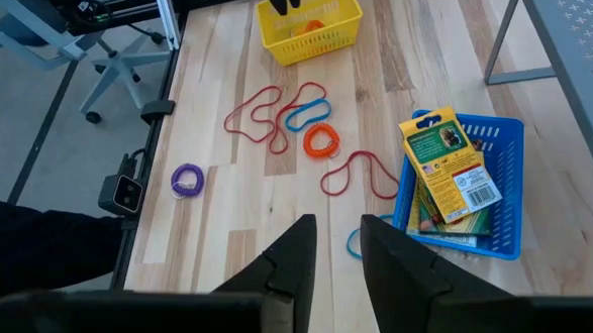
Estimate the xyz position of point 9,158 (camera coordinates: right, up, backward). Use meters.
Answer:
(-1.601, 0.042, -1.871)

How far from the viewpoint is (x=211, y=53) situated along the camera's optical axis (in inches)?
23.65

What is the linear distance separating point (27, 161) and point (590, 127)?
2311 millimetres

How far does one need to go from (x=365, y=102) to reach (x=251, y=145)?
177 mm

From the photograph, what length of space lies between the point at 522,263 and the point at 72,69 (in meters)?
2.54

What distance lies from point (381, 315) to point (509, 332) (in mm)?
50

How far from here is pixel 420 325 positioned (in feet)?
0.20

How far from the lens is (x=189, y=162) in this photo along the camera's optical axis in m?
0.49

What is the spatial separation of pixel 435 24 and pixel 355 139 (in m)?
0.24

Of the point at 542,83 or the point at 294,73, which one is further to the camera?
the point at 294,73

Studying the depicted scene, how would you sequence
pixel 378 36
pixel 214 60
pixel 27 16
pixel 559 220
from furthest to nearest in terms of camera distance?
pixel 27 16
pixel 214 60
pixel 378 36
pixel 559 220

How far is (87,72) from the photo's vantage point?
205.7cm

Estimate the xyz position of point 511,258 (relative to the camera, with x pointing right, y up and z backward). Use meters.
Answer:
(0.192, -0.082, -0.282)

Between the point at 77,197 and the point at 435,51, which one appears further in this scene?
the point at 77,197

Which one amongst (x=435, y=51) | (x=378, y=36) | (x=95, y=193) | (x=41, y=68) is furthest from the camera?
(x=95, y=193)

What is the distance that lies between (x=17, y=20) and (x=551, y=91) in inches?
71.50

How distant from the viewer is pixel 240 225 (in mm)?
428

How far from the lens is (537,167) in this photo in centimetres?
36.7

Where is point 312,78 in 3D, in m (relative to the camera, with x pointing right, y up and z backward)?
(0.026, 0.138, -0.514)

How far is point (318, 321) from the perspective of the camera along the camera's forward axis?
35.1 centimetres

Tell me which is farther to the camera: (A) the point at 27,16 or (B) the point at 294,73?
(A) the point at 27,16

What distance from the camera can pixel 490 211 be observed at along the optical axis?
0.35 meters

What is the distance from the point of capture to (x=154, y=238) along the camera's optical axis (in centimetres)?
45.0
